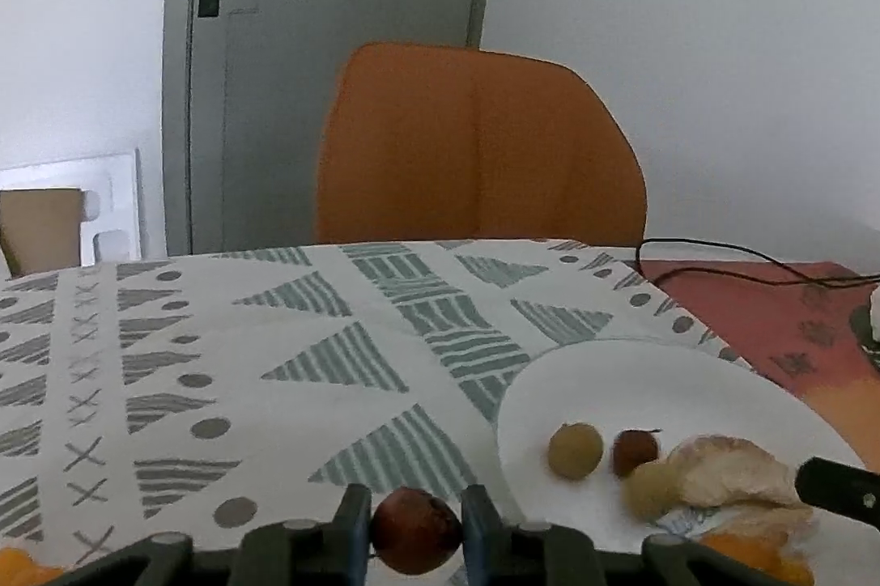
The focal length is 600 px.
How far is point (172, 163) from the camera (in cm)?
144.6
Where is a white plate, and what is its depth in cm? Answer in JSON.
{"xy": [709, 373], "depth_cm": 32.2}
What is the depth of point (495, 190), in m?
0.790
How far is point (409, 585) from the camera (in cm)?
22.3
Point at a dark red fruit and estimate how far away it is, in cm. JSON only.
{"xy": [415, 532], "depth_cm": 12.7}
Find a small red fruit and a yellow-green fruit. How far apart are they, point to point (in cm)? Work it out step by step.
Small red fruit: at (635, 450), depth ≈ 27.7 cm
Yellow-green fruit: at (574, 450), depth ≈ 27.0 cm
Offset across the image ≈ 3.3 cm
Depth offset = 27.7 - 27.0 = 0.7 cm
Total distance = √(offset across the image² + depth offset²) = √(3.3² + 0.7²) = 3.4 cm
